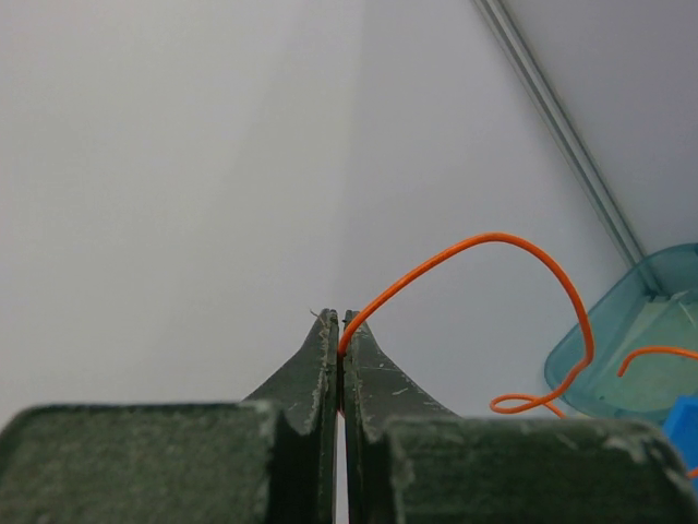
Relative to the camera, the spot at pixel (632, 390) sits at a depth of 741 mm.
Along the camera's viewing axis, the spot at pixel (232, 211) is 581 mm out.
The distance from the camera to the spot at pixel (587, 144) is 833 mm.
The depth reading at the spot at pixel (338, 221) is 644 mm.
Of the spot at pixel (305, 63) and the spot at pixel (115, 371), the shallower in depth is the spot at pixel (115, 371).
